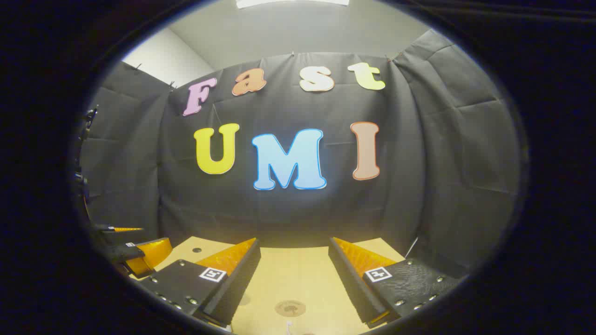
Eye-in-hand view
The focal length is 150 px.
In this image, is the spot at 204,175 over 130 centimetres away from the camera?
no
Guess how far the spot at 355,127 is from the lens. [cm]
63.7 centimetres
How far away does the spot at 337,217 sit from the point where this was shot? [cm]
68.5 centimetres
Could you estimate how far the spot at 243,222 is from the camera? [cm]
75.2 centimetres
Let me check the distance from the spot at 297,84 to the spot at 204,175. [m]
0.777 metres
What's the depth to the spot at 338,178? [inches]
26.0 inches
